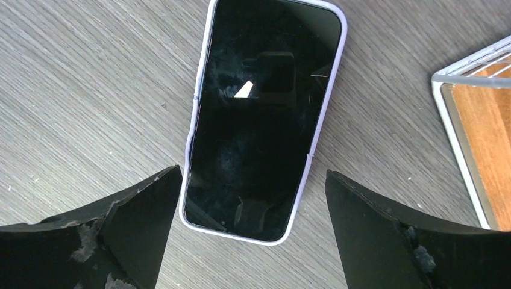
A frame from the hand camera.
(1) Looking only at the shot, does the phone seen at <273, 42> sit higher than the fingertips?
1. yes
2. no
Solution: 1
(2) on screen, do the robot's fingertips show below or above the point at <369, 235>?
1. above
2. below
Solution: 1
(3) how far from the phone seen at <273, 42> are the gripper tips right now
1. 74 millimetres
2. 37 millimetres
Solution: 1
